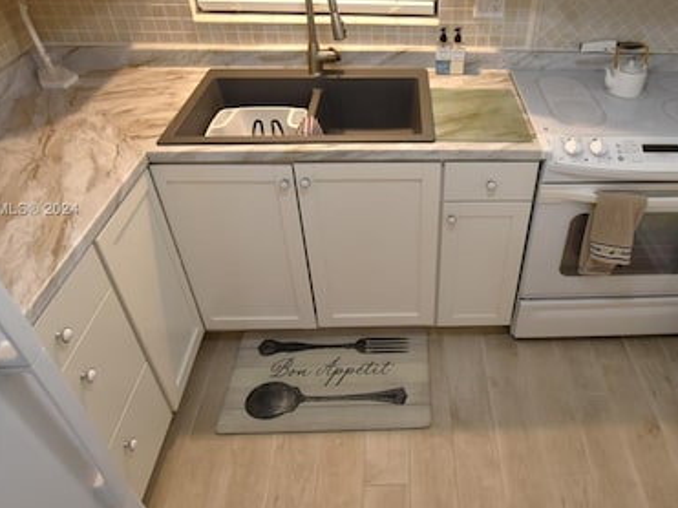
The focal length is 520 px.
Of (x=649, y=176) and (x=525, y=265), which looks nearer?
(x=649, y=176)

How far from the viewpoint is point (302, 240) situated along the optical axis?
1.75 meters

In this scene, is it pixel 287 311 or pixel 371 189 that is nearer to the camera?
pixel 371 189

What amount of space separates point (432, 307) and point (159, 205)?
3.20 ft

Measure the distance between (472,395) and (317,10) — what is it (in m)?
1.50

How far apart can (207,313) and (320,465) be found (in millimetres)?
667

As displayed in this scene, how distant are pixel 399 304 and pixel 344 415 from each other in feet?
1.39

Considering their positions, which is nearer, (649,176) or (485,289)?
(649,176)

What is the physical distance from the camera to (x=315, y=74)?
6.05ft

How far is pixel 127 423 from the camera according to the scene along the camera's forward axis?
5.05ft

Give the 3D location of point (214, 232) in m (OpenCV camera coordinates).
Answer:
(-0.38, -0.07, 1.74)

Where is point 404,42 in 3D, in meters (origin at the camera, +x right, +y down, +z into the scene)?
(0.25, -0.78, 1.86)

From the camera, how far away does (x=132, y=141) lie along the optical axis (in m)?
1.59

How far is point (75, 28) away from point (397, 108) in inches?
46.0

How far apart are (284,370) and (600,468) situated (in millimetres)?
1152

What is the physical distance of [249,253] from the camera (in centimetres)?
179

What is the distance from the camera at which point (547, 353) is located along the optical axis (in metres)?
1.97

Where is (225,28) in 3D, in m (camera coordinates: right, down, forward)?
(-0.40, -0.82, 1.92)

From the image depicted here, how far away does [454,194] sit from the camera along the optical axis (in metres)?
1.57

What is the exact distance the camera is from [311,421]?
1879 millimetres

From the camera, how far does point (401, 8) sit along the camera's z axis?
71.4 inches
